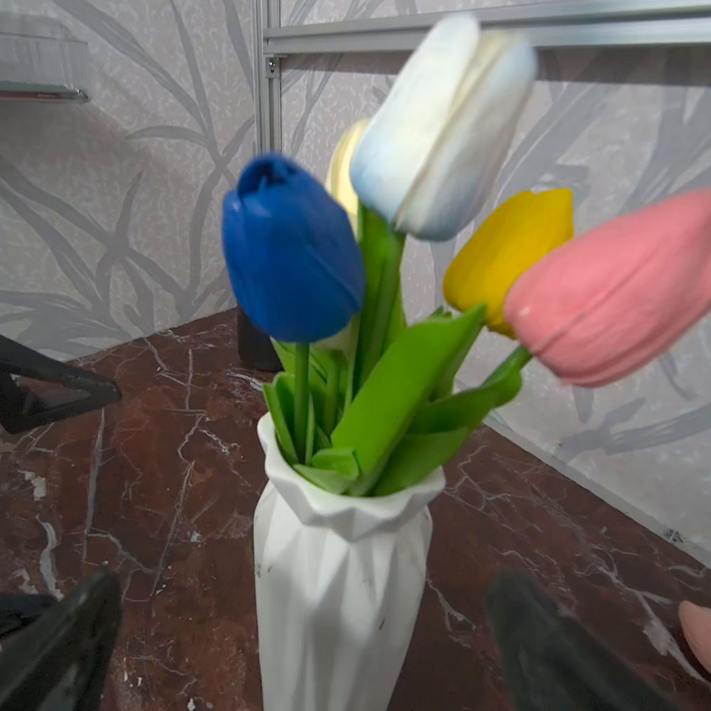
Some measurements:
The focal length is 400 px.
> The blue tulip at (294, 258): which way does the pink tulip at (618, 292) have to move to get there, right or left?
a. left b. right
a
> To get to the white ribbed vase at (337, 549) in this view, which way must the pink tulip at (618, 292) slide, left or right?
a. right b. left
b
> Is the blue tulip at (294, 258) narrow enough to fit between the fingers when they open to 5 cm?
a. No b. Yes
b
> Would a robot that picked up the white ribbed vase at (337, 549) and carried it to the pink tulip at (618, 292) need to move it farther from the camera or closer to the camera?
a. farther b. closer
b
